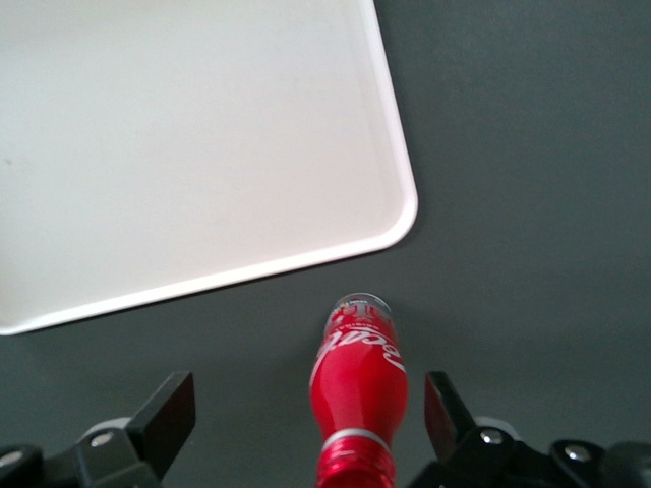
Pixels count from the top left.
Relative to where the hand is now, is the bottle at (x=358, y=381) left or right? right
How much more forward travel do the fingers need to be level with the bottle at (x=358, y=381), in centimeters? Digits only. 1.7
